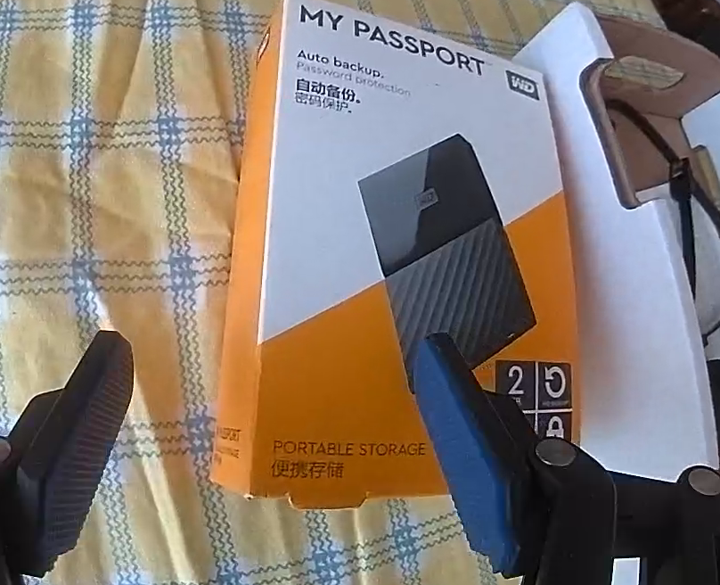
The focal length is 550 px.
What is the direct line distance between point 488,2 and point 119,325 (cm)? Approximately 23.1 centimeters
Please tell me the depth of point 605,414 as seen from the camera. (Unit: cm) Approximately 18.3 centimeters
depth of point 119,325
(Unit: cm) Approximately 14.3 centimeters
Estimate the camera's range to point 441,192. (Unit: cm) Approximately 14.9 centimeters
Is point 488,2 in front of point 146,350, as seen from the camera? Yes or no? No
